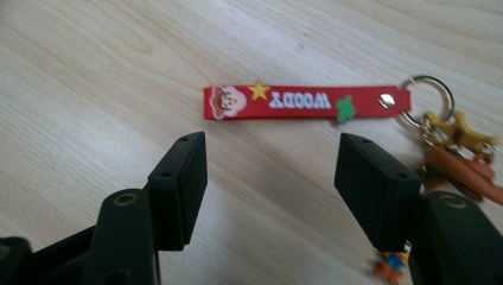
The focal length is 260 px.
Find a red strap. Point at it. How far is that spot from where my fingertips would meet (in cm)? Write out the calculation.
Where the fingertips would meet: at (271, 157), depth ≈ 11.2 cm
Red strap: at (258, 101), depth ≈ 12.9 cm
Forward = object depth − fingertip depth = 12.9 − 11.2 = 1.7 cm
Right of the fingertips ≈ -0.5 cm
Down from the fingertips ≈ -2.7 cm
Distance = √(forward² + right² + down²) = √(1.7² + (-0.5)² + (-2.7)²) = 3.2 cm
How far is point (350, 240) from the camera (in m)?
0.137
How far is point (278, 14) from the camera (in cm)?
14.8
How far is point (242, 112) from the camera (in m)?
0.128
